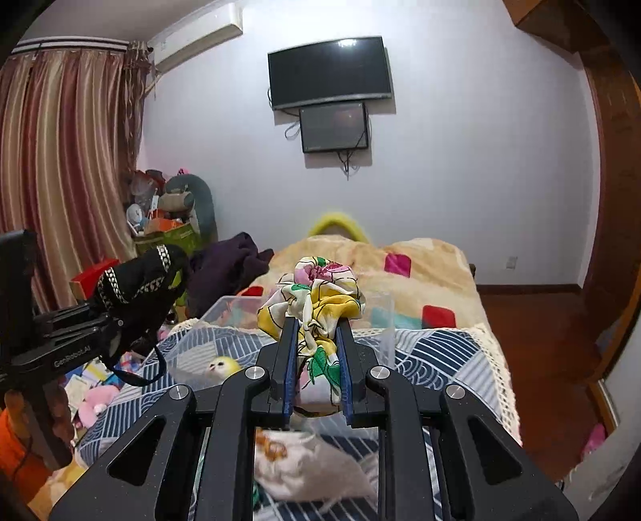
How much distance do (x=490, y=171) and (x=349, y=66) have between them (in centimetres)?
107.2

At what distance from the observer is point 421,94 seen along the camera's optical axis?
1113 mm

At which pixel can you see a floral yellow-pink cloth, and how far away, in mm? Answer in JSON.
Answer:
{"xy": [316, 304], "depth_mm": 121}

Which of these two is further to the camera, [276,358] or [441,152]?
[441,152]

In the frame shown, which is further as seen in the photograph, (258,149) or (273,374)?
(258,149)

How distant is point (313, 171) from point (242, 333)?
4.312 feet

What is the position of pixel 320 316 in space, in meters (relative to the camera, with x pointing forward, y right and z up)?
(0.115, 0.003, -0.023)

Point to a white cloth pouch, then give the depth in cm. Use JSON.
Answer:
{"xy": [309, 468], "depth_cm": 12.5}

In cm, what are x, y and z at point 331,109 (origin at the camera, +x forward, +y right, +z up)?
(123.6, 10.7, 91.0)

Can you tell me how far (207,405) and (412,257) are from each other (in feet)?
2.518

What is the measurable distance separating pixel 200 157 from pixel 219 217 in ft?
1.660

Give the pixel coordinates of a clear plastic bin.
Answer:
(380, 320)

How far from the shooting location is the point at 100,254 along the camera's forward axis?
1.307 m

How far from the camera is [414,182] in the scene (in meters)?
1.360

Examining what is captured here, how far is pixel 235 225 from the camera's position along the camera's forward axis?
1.785 metres

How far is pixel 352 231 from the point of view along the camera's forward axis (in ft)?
5.126

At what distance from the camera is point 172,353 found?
0.255m

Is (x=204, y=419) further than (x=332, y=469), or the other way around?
(x=332, y=469)

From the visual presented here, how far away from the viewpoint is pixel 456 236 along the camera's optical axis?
55.70 inches

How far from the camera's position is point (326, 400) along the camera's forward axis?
89 millimetres

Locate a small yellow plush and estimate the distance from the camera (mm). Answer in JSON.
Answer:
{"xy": [220, 364], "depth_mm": 279}
